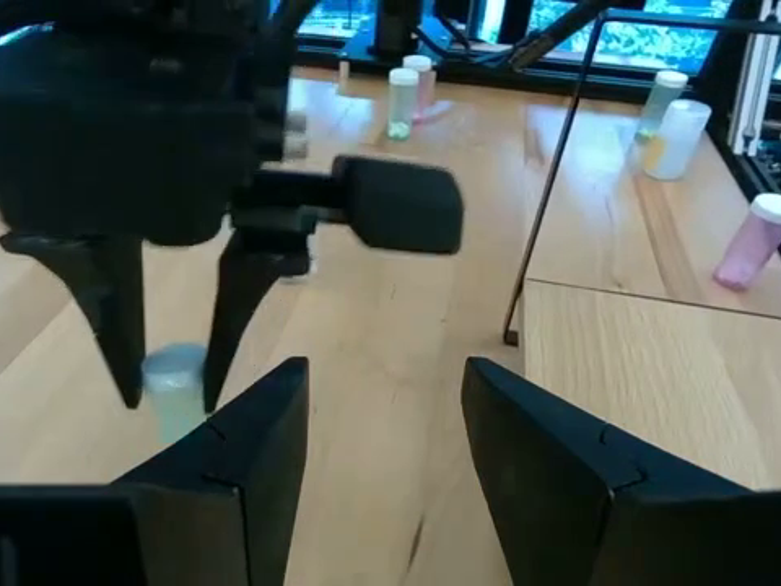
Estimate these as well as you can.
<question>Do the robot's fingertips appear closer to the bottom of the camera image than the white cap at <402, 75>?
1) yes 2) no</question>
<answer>1)</answer>
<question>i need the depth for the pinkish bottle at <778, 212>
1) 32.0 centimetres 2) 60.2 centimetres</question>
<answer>1)</answer>
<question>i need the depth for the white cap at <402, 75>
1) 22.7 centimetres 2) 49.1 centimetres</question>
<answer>2)</answer>
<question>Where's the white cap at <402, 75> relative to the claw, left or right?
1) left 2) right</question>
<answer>2)</answer>
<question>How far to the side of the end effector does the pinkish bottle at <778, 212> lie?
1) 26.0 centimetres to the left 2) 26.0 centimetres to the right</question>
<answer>2)</answer>
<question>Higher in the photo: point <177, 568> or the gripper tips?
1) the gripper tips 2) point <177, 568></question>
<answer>1)</answer>
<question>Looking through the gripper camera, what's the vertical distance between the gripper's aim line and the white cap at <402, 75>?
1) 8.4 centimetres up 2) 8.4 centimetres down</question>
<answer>1)</answer>
